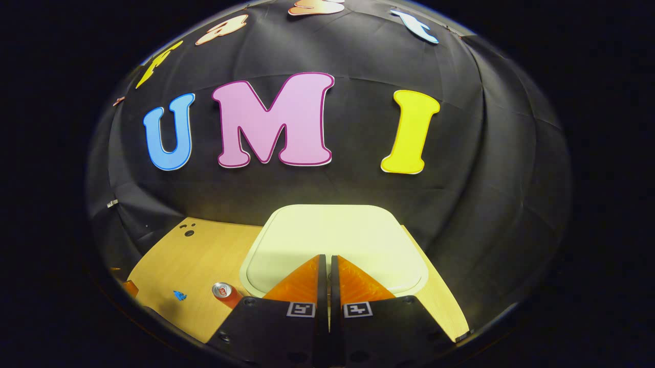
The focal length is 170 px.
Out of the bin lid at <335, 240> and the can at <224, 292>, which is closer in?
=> the bin lid
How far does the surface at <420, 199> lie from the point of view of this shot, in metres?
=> Depth: 0.543 metres.
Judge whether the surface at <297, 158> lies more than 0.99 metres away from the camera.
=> Nope.
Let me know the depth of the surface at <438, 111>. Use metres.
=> Depth: 0.367 metres.
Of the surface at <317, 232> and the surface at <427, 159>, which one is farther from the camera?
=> The surface at <427, 159> is the more distant one.
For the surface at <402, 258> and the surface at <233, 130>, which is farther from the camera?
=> The surface at <233, 130> is further.
